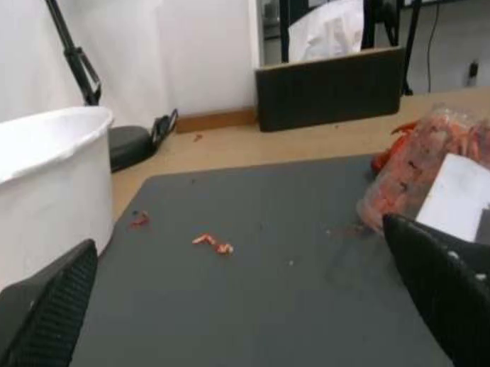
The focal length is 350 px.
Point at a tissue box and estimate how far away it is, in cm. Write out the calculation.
Pixel: (359, 85)
Endpoints: (257, 100), (402, 78)
Apparent size = √((402 − 257)² + (100 − 78)²) = 147 px
True size ≈ 22.8 cm
Distance from the camera = focal length × true size ÷ apparent size = 350 × 22.8 ÷ 147 = 54.3 cm
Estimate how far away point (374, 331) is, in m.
0.210
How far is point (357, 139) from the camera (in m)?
0.489
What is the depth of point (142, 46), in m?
0.677
